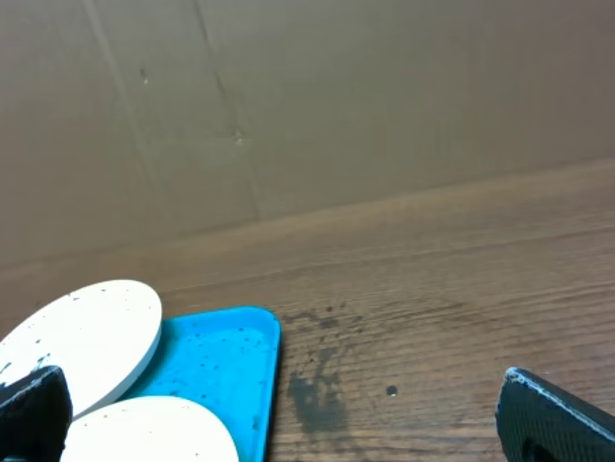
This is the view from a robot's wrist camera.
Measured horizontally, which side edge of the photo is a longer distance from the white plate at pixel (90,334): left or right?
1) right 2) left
1) right
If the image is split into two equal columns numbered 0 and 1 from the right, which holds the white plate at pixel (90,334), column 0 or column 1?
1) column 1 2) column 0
1) column 1
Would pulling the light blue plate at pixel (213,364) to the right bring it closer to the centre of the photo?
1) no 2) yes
2) yes
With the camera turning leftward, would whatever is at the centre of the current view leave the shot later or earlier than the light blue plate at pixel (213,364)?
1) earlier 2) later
1) earlier
